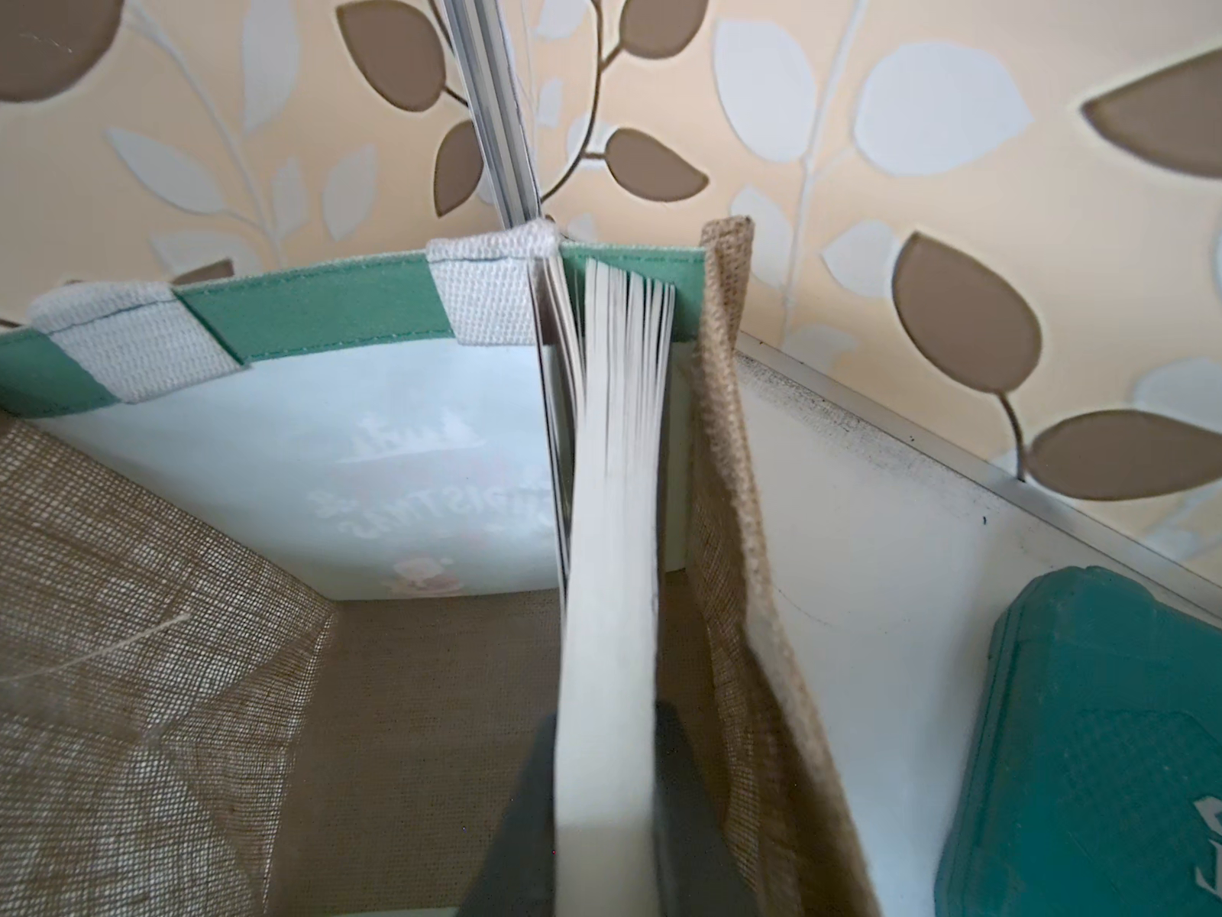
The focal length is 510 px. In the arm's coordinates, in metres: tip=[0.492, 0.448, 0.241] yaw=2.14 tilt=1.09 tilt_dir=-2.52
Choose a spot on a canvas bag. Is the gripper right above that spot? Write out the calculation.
Canvas bag: pixel (140, 730)
Where the gripper would land: (596, 742)
Gap right in the picture ≈ -0.212 m
Gap up in the picture ≈ 0.023 m
Picture right, in the arm's axes = (cos(yaw), sin(yaw)) = (cos(2.14), sin(2.14)) = (-0.539, 0.842)
Picture up, in the arm's axes = (-sin(yaw), cos(yaw)) = (-0.842, -0.539)
Move = gap right × picture right + gap up × picture up = -0.212 × (-0.539, 0.842) + 0.023 × (-0.842, -0.539) = (0.095, -0.191) m
Target = tip + move = (0.492, 0.448) + (0.095, -0.191) = (0.587, 0.257) m
Distance to move = √(0.095² + (-0.191)²) = 0.213 m
Lined up (within 0.02 m)? 0.213 ≥ 0.02, so no
